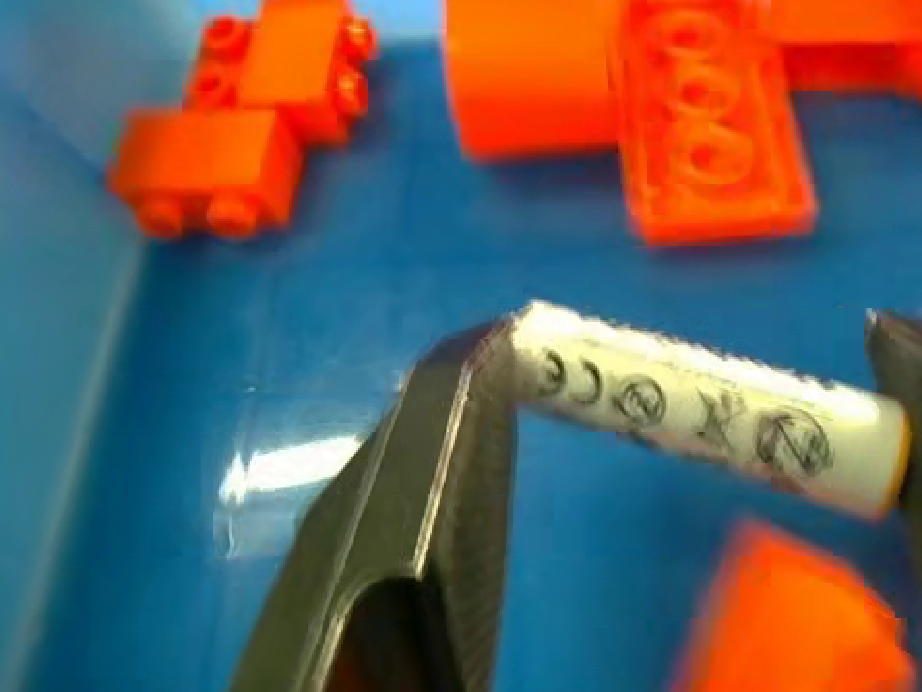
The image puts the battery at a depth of 89 mm.
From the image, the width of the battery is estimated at 13 mm.
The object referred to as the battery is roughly 49 mm long.
